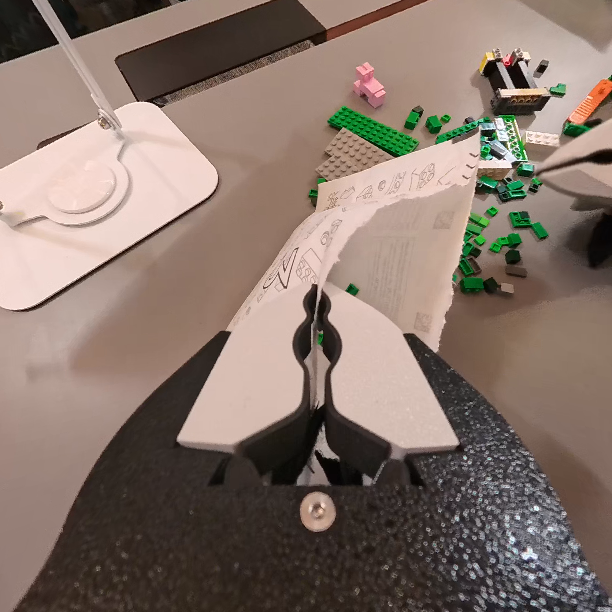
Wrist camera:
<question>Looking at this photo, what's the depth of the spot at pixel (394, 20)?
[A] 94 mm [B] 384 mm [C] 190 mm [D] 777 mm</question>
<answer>[B] 384 mm</answer>
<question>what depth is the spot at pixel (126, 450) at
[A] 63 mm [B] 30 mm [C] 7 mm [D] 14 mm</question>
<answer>[A] 63 mm</answer>
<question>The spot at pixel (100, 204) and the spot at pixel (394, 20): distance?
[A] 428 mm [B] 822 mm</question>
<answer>[A] 428 mm</answer>
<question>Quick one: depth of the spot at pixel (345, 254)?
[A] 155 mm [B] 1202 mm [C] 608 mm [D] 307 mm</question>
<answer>[A] 155 mm</answer>
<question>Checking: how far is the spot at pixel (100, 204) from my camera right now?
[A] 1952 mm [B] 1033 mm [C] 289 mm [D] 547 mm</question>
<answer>[C] 289 mm</answer>
